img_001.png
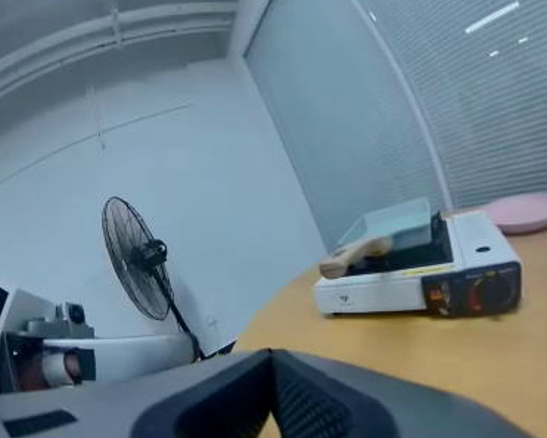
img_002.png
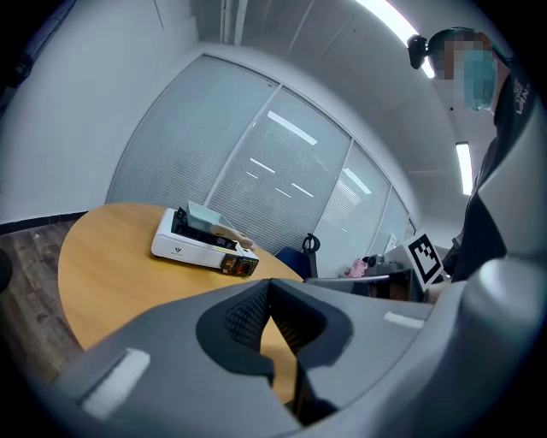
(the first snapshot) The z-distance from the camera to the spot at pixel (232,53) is 1862 mm.
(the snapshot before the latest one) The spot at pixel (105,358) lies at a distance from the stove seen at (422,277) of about 355 mm.
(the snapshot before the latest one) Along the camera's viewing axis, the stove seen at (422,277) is 274 mm out.
